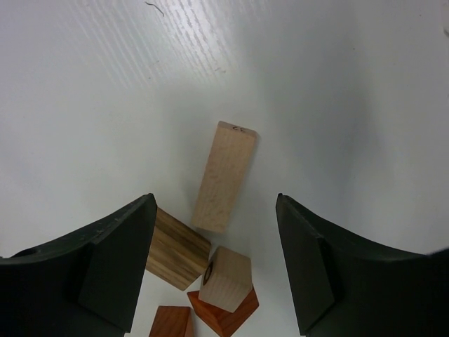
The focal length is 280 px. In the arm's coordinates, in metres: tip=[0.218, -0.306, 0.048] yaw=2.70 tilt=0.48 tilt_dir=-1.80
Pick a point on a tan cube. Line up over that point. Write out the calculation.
Tan cube: at (226, 283)
Going straight down, the gripper lands at: (221, 178)
Gap right in the picture ≈ 0.005 m
Gap up in the picture ≈ -0.074 m
Picture right, in the arm's axes = (cos(yaw), sin(yaw)) = (cos(2.70), sin(2.70)) = (-0.904, 0.427)
Picture up, in the arm's axes = (-sin(yaw), cos(yaw)) = (-0.427, -0.904)
Move = gap right × picture right + gap up × picture up = 0.005 × (-0.904, 0.427) + (-0.074) × (-0.427, -0.904) = (0.027, 0.069) m
Goal = tip + move = (0.218, -0.306) + (0.027, 0.069) = (0.245, -0.237) m
Distance to move = √(0.027² + 0.069²) = 0.074 m
Lined up before the move (within 0.02 m)? 0.074 ≥ 0.02, so no
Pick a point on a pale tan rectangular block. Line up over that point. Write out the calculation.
Pale tan rectangular block: at (234, 142)
Going straight down, the gripper lands at: (221, 178)
Gap right in the picture ≈ 0.008 m
Gap up in the picture ≈ 0.025 m
Picture right, in the arm's axes = (cos(yaw), sin(yaw)) = (cos(2.70), sin(2.70)) = (-0.904, 0.427)
Picture up, in the arm's axes = (-sin(yaw), cos(yaw)) = (-0.427, -0.904)
Move = gap right × picture right + gap up × picture up = 0.008 × (-0.904, 0.427) + 0.025 × (-0.427, -0.904) = (-0.018, -0.019) m
Goal = tip + move = (0.218, -0.306) + (-0.018, -0.019) = (0.200, -0.325) m
Distance to move = √((-0.018)² + (-0.019)²) = 0.026 m
Lined up before the move (within 0.02 m)? 0.026 ≥ 0.02, so no
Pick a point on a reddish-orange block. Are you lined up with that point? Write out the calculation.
Reddish-orange block: at (223, 322)
Going straight down, the gripper lands at: (221, 178)
Gap right in the picture ≈ 0.001 m
Gap up in the picture ≈ -0.120 m
Picture right, in the arm's axes = (cos(yaw), sin(yaw)) = (cos(2.70), sin(2.70)) = (-0.904, 0.427)
Picture up, in the arm's axes = (-sin(yaw), cos(yaw)) = (-0.427, -0.904)
Move = gap right × picture right + gap up × picture up = 0.001 × (-0.904, 0.427) + (-0.120) × (-0.427, -0.904) = (0.050, 0.109) m
Goal = tip + move = (0.218, -0.306) + (0.050, 0.109) = (0.268, -0.197) m
Distance to move = √(0.050² + 0.109²) = 0.120 m
Lined up (within 0.02 m)? 0.120 ≥ 0.02, so no
